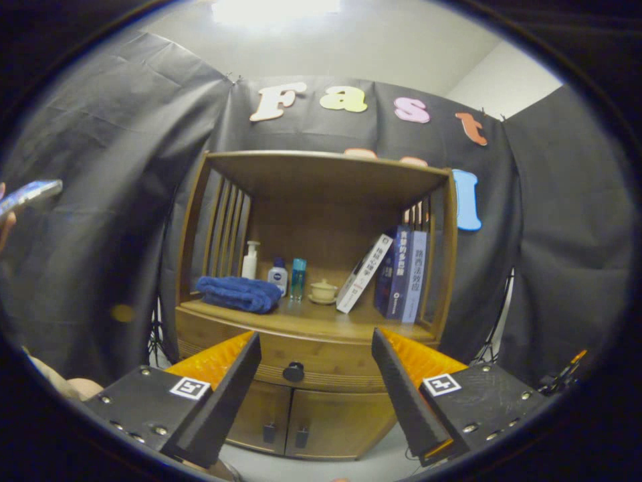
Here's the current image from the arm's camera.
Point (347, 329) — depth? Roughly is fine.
41 cm.
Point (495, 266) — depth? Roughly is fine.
75 cm.
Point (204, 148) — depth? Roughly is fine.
82 cm.
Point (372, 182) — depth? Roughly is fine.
51 cm.
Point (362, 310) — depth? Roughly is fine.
58 cm.
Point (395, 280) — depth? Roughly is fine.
51 cm.
